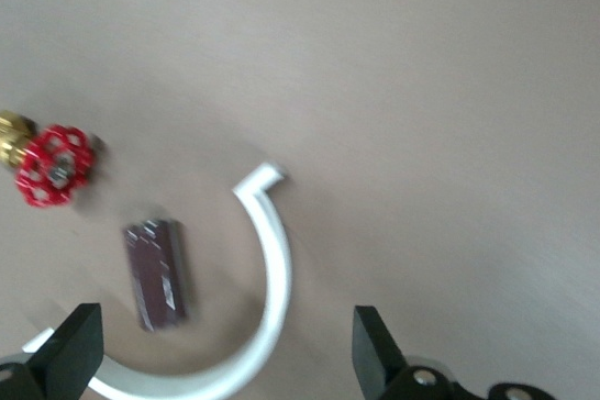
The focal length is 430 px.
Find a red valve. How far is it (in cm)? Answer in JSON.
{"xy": [58, 159], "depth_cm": 24.4}
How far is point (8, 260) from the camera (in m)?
0.292
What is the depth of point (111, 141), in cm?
27.3
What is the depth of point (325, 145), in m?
0.249
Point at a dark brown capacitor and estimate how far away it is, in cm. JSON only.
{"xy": [152, 240], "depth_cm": 24.7}
